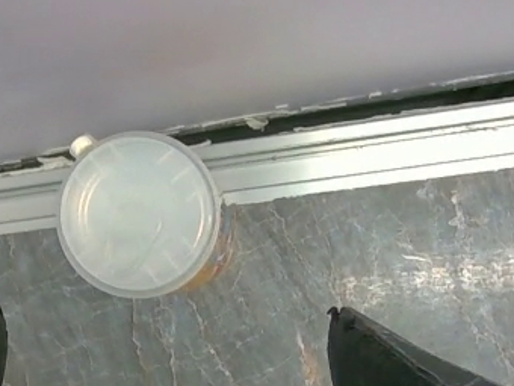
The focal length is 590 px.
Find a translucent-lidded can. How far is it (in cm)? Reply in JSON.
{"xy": [144, 233], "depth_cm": 23.1}
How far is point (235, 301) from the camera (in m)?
0.367
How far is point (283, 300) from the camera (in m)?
0.363
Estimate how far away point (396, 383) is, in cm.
10.6
